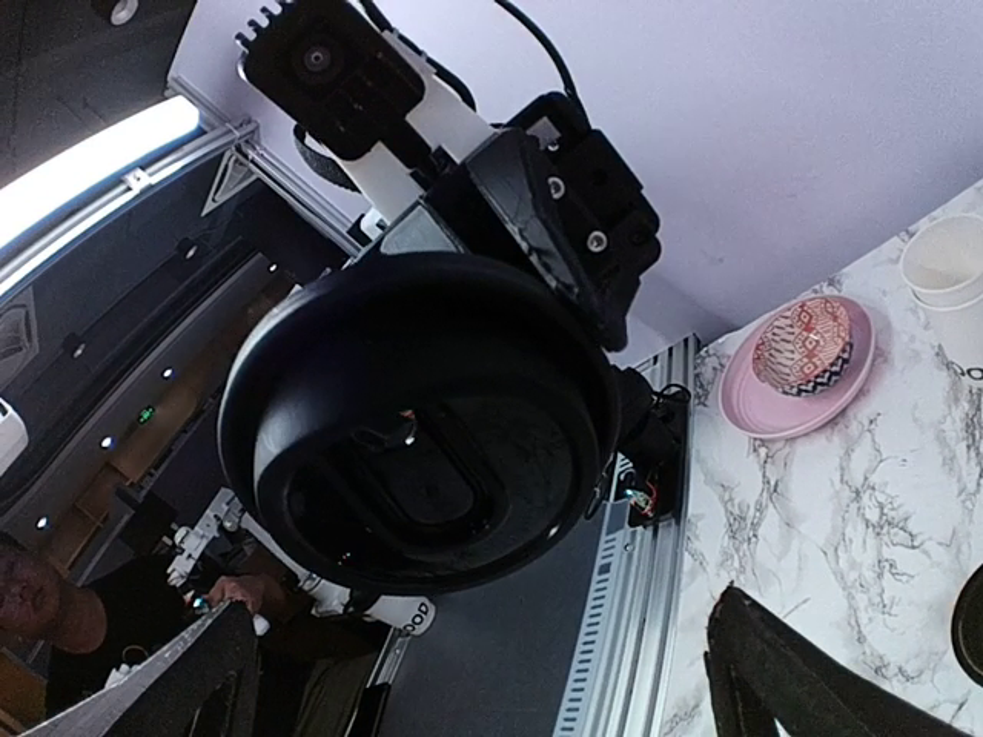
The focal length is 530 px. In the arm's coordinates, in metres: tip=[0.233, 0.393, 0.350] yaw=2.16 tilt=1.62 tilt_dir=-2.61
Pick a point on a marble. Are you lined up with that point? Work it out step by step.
Marble: at (848, 525)
Where the gripper would land if lowered straight down: below the picture
Offset right in the picture: about 0.094 m
Offset up in the picture: about 0.209 m
Picture right, in the arm's axes = (cos(yaw), sin(yaw)) = (cos(2.16), sin(2.16)) = (-0.556, 0.831)
Picture up, in the arm's axes = (-sin(yaw), cos(yaw)) = (-0.831, -0.556)
Move = offset right * picture right + offset up * picture up = 0.094 * (-0.556, 0.831) + 0.209 * (-0.831, -0.556) = (-0.226, -0.038) m
Target = tip + move = (0.233, 0.393) + (-0.226, -0.038) = (0.007, 0.355) m
Distance to move = sqrt((-0.226)^2 + (-0.038)^2) = 0.229 m
Lined up (within 0.02 m)? 0.229 >= 0.02, so no
